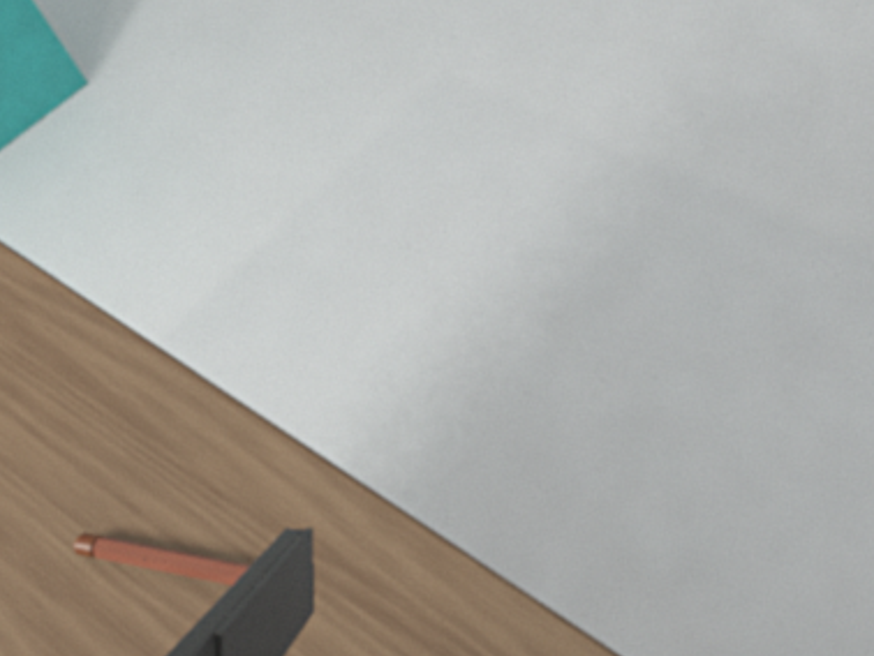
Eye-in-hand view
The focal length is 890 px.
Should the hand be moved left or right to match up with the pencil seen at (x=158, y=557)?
left
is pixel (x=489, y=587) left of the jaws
yes
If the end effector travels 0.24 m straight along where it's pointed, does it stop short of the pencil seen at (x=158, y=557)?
no
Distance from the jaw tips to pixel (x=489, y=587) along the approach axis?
approximately 6.3 in
